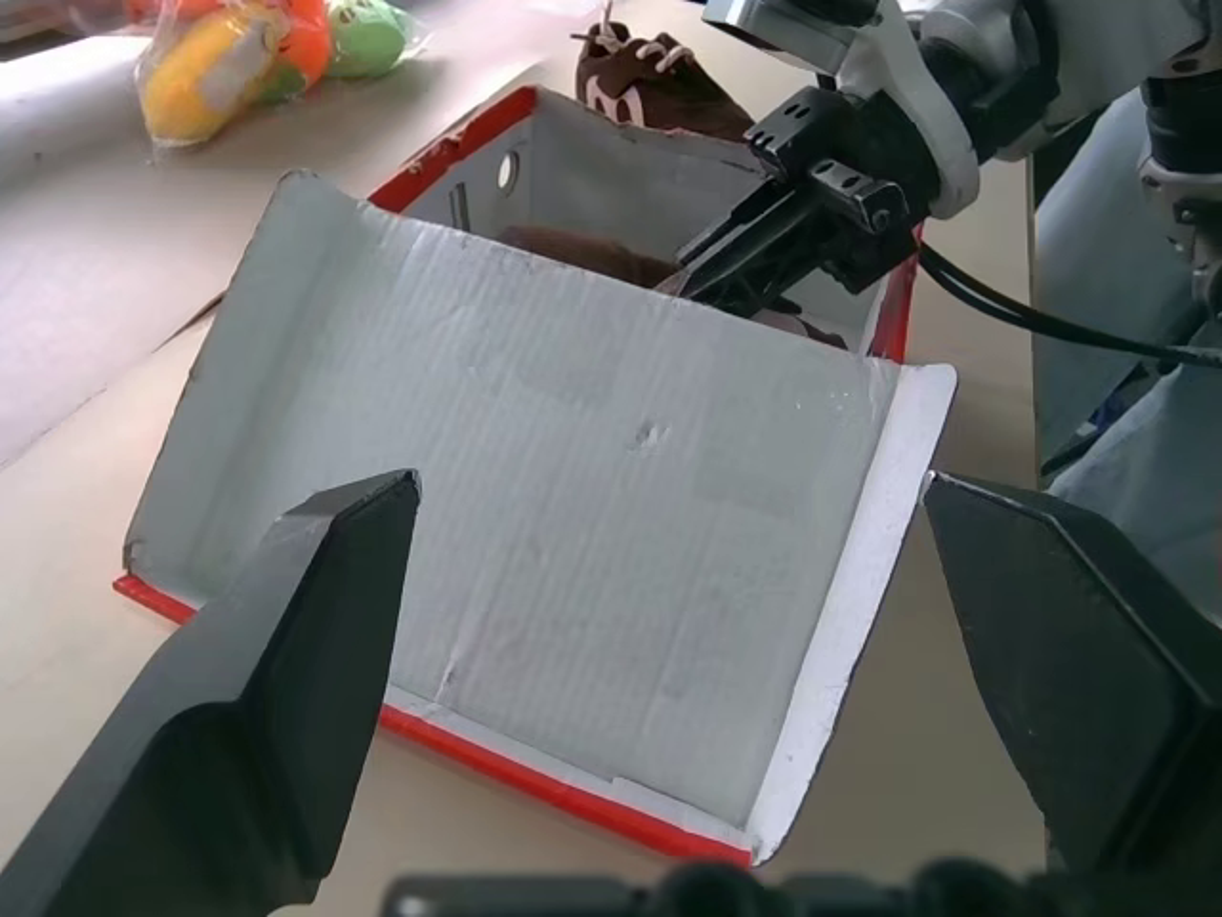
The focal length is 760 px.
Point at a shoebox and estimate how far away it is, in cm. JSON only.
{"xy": [673, 486], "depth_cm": 22.2}
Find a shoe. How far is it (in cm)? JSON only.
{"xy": [646, 85], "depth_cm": 44.5}
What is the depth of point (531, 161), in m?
0.363
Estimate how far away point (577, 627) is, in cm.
21.8
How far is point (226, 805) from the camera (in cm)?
6.3
